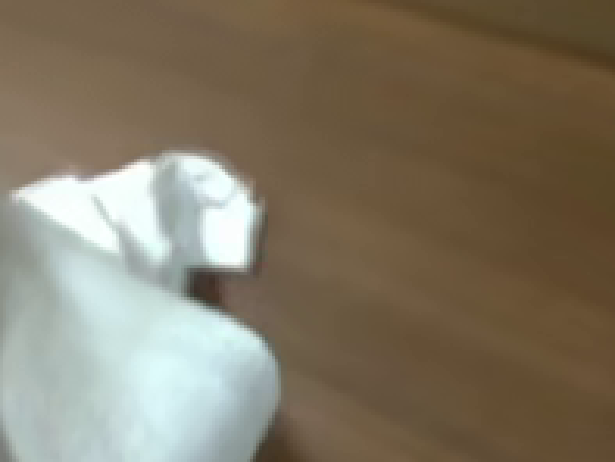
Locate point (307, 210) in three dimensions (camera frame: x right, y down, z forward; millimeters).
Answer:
(-2, -11, 533)

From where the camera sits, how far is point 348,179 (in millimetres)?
539

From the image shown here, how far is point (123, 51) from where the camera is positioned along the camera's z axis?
0.606 m

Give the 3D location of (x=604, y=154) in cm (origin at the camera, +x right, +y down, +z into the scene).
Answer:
(14.6, -4.0, 53.3)

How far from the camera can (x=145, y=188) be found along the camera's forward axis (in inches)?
20.49

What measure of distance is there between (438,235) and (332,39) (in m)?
0.147

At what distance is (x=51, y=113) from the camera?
1.921ft

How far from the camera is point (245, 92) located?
0.579 metres

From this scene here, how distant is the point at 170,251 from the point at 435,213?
13.4cm

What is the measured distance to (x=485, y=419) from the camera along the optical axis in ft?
1.525

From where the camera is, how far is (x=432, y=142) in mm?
548

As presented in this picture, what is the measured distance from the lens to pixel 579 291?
0.494 m

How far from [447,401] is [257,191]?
0.487ft

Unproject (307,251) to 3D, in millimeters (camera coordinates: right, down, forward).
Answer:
(-2, 9, 518)

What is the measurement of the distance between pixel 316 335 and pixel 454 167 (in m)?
0.118

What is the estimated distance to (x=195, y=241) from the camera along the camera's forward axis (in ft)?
1.715
